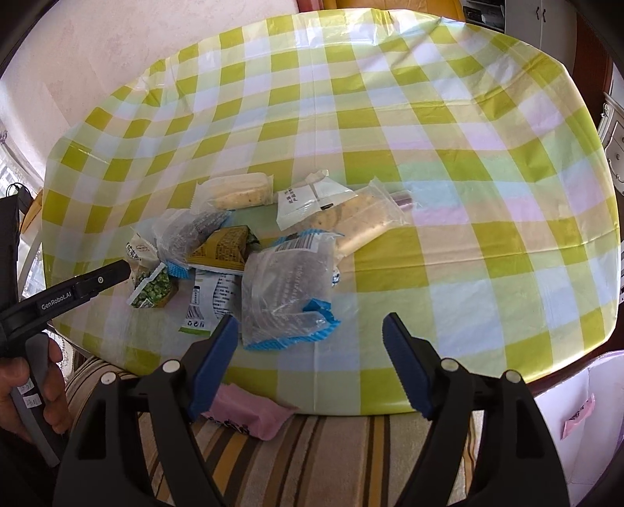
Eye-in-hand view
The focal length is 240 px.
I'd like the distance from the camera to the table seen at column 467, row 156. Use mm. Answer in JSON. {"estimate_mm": 223}
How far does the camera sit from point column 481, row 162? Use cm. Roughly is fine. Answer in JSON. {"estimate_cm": 22}
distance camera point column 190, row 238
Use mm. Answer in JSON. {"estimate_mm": 191}
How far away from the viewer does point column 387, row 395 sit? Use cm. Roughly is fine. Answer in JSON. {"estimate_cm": 13}
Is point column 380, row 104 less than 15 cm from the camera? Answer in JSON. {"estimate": false}
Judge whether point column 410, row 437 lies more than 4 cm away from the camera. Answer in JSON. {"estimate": true}
